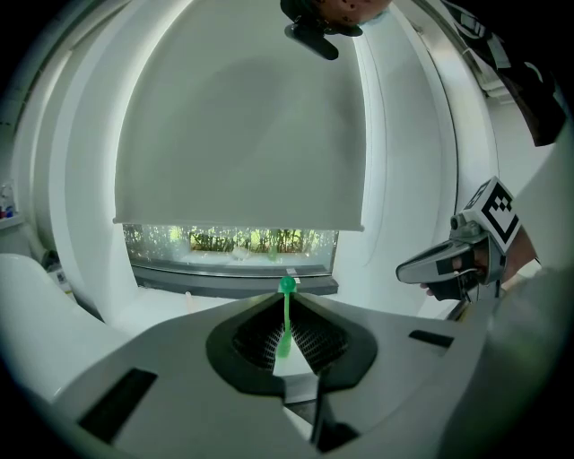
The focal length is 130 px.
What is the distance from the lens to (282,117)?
294 mm

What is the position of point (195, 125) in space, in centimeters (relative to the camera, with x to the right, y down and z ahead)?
(-24.4, -27.7, 26.7)

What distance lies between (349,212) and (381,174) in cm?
15.4

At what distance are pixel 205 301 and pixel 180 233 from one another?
33.9cm

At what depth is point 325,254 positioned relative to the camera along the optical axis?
602 millimetres

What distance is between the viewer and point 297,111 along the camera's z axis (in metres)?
0.294

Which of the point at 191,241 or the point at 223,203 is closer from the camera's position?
the point at 223,203

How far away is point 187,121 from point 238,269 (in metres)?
0.595

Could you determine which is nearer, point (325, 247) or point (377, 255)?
point (377, 255)

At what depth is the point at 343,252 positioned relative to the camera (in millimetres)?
536

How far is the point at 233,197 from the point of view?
1.074ft

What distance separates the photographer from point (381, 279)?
338 mm

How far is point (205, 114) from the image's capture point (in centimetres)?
26.5

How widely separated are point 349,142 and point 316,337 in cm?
43.1

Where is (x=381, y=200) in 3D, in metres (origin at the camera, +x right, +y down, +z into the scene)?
(0.281, -0.085, 0.354)

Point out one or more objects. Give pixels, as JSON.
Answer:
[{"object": "bottle", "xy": [287, 287]}]

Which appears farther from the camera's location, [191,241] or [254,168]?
[191,241]

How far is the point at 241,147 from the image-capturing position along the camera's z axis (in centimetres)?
29.8
